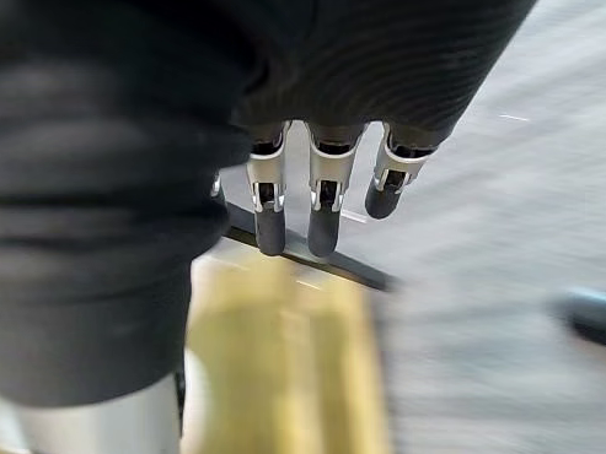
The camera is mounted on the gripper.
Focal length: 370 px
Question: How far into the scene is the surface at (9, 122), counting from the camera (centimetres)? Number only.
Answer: 4

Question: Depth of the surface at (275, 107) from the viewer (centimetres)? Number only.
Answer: 7

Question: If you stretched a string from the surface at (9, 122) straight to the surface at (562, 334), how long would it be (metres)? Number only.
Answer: 0.60

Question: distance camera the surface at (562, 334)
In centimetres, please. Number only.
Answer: 48

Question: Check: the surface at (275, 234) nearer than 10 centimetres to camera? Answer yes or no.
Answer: no

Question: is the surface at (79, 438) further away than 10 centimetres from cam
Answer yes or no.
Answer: no

